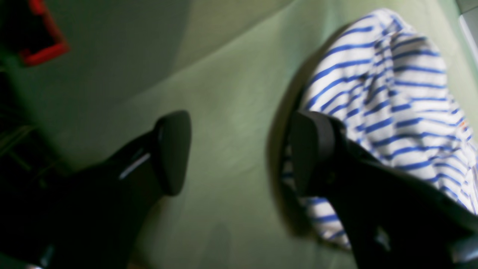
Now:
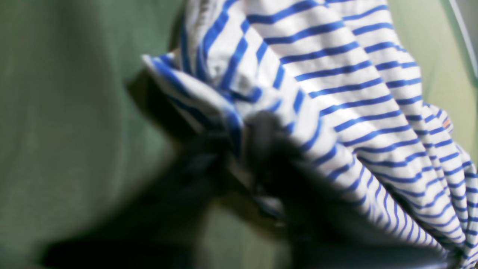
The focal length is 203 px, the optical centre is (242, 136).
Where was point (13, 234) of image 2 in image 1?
[275, 227]
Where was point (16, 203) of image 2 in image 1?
[278, 212]
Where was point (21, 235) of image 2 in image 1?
[277, 229]
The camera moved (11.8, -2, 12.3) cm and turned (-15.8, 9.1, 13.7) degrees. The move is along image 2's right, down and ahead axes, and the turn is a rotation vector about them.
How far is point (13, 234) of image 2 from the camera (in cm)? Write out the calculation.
Match in image 1: (275, 227)
Lens distortion: too large to triangulate
Depth ≈ 9.1 cm
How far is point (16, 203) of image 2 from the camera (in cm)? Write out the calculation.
Match in image 1: (278, 212)
Lens distortion: too large to triangulate
Depth ≈ 9.2 cm
